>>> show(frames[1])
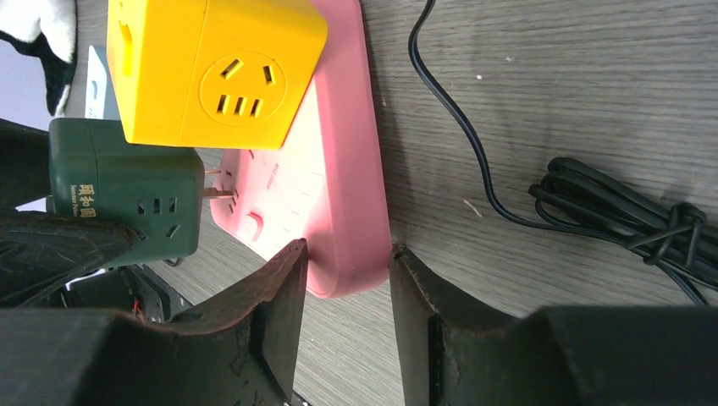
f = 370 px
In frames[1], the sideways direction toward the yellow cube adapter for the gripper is left.
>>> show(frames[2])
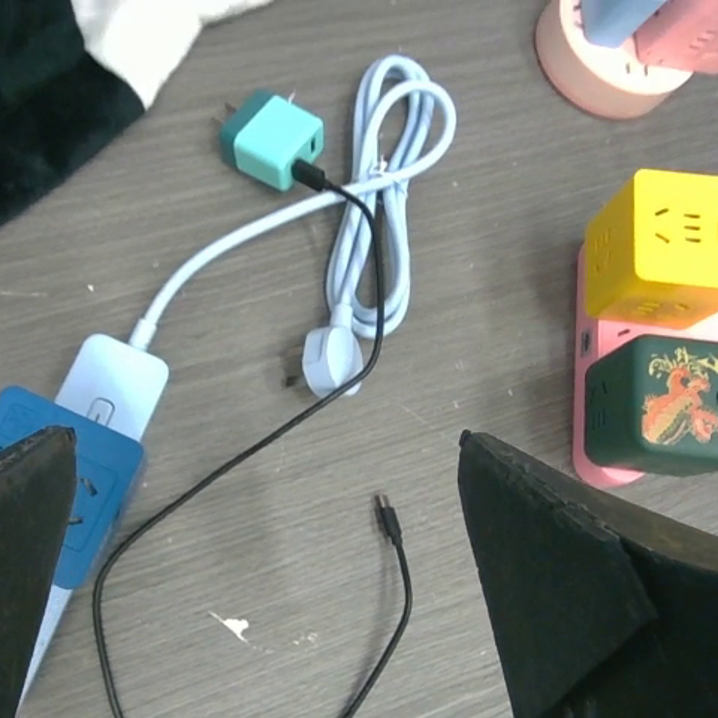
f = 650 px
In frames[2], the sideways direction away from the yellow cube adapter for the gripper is left.
